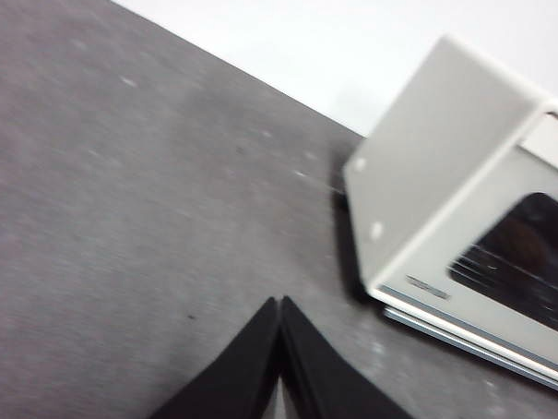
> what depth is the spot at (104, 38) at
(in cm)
52 cm
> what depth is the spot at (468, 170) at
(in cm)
28 cm
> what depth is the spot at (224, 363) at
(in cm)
9 cm
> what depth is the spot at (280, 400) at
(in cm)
25 cm
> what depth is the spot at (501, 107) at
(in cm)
27 cm
